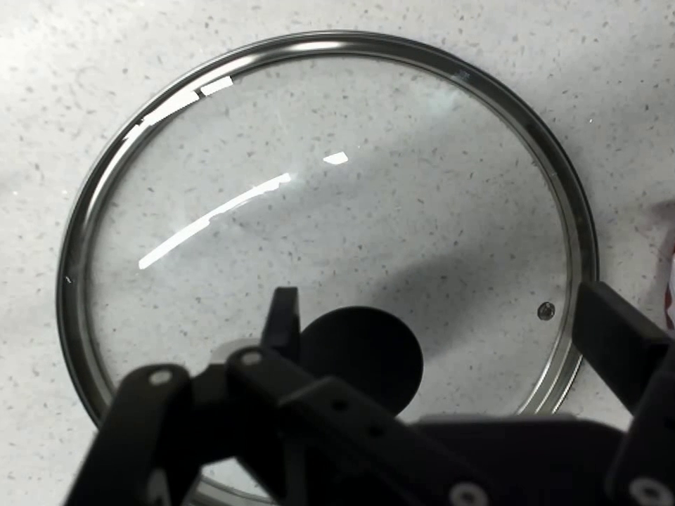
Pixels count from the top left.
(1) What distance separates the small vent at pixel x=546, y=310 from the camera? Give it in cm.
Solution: 29.2
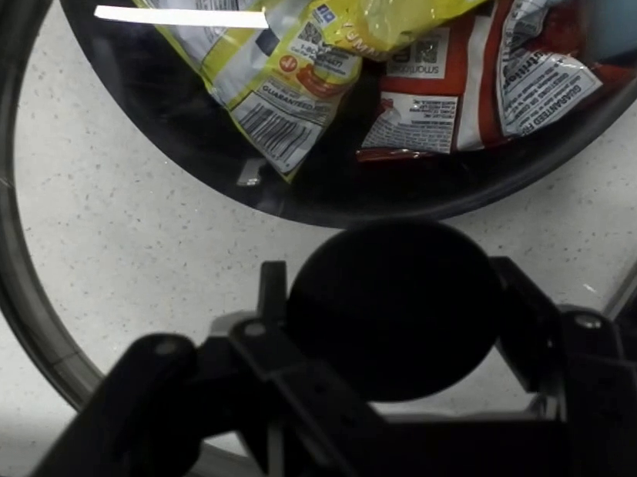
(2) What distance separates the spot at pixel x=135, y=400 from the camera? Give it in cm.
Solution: 9.7
